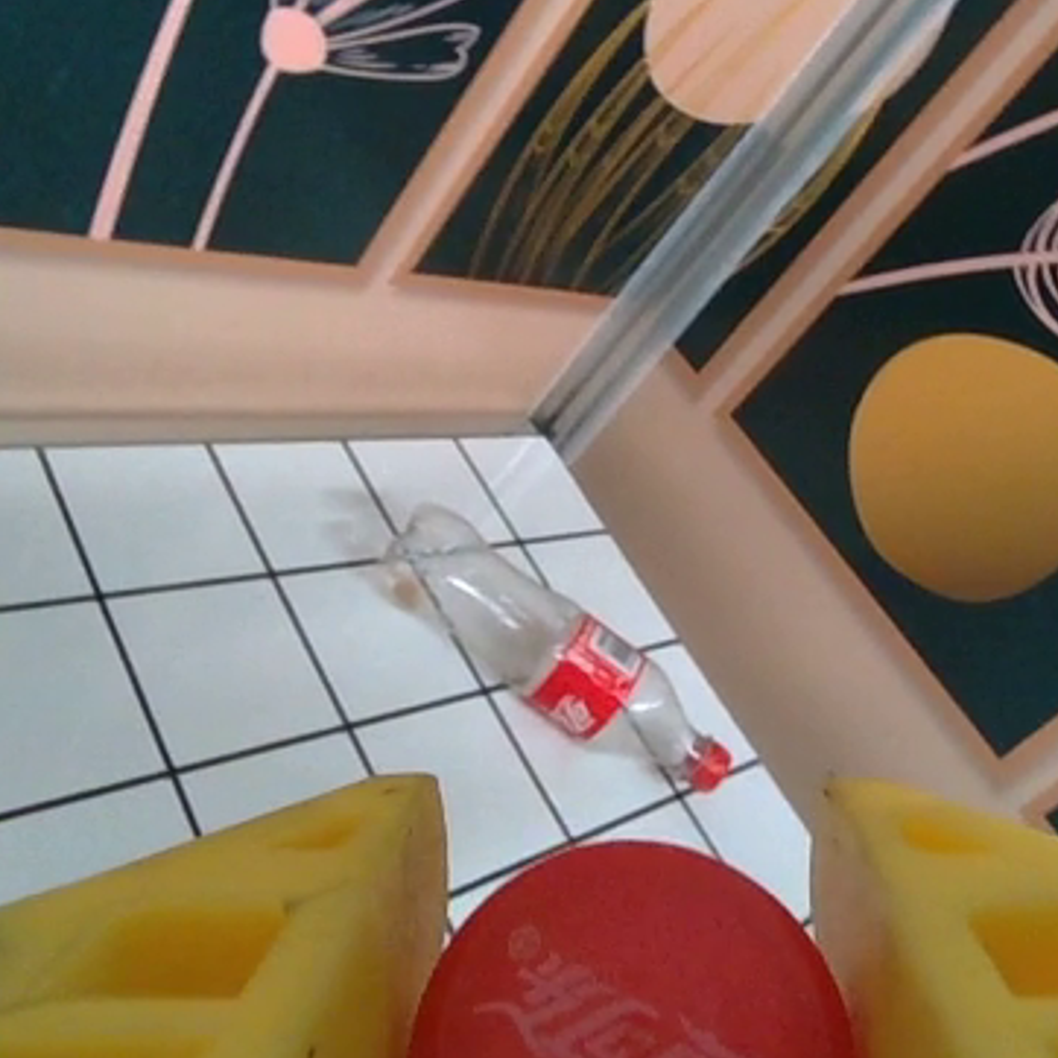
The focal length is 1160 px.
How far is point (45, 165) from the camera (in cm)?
53.5
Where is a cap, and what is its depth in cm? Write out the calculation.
Pixel: (626, 971)
Endpoints: (436, 973), (828, 973)
Apparent size = 828 - 436 = 392 px
Real size ≈ 2.7 cm
Depth = focal length × real size / apparent size = 1160 × 2.7 / 392 = 8.0 cm
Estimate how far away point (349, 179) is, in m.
0.65
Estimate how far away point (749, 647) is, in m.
0.87
